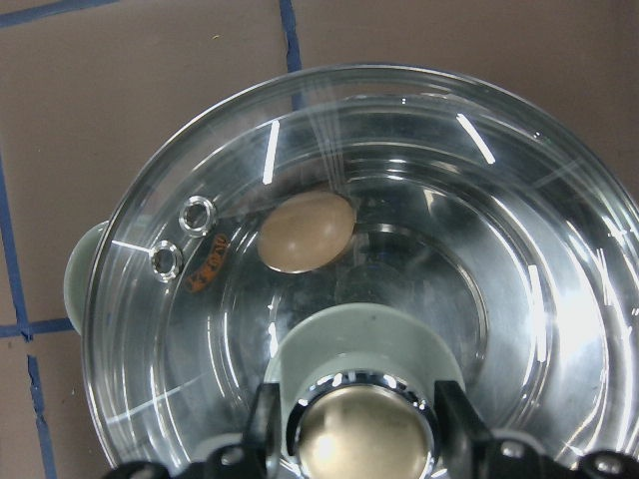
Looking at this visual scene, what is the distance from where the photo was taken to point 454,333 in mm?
245

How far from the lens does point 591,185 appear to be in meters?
0.18

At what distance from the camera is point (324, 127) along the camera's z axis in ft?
0.66

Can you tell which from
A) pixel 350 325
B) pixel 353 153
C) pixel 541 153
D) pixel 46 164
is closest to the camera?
pixel 350 325

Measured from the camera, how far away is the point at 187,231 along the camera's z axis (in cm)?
21.2

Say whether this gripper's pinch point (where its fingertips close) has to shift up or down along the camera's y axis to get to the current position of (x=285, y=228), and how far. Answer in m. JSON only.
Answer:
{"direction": "up", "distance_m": 0.064}

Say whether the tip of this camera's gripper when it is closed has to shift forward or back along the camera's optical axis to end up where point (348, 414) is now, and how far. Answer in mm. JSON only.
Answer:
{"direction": "back", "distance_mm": 26}

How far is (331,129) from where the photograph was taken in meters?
0.20

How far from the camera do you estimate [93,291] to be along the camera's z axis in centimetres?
19.6

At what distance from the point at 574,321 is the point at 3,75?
1.378ft

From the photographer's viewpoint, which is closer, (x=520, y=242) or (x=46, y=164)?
(x=520, y=242)

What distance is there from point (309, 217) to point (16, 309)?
10.89 inches

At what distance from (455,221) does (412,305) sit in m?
0.05

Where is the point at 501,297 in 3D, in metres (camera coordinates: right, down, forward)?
(0.089, 0.029, 0.230)

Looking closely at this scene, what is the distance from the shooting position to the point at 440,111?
0.629 feet

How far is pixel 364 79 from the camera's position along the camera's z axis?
0.19 metres

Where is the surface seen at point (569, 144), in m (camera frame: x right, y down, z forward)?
(0.096, -0.037, 0.179)

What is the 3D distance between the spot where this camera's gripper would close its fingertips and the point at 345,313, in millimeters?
32

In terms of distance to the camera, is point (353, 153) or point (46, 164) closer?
point (353, 153)

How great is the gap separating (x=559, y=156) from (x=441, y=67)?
15.6 cm

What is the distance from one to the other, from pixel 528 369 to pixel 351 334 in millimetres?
121

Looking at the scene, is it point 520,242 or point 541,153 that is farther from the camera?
point 520,242

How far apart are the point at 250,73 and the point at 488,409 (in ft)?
0.87

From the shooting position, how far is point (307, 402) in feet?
0.45

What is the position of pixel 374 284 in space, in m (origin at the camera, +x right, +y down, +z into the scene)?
(0.029, 0.024, 0.250)

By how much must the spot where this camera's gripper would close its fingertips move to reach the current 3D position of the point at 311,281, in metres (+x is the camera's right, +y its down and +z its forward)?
(-0.017, -0.035, 0.091)

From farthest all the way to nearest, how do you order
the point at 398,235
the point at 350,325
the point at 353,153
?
the point at 398,235
the point at 353,153
the point at 350,325
